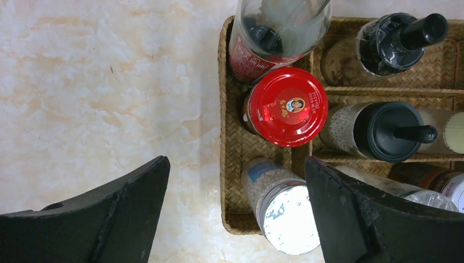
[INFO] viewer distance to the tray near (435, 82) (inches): 13.8
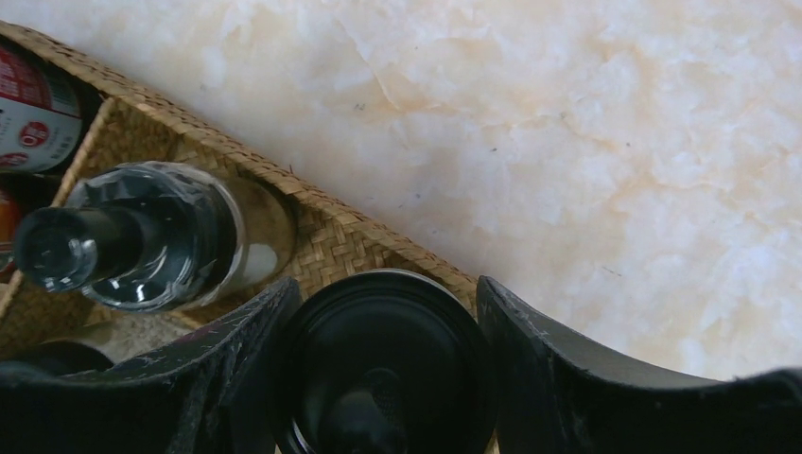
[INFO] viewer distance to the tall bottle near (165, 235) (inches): 5.6
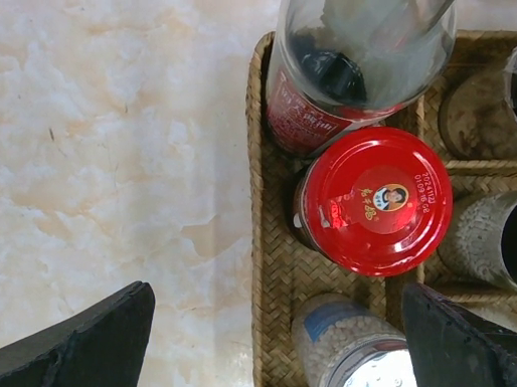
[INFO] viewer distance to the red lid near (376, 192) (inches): 7.5
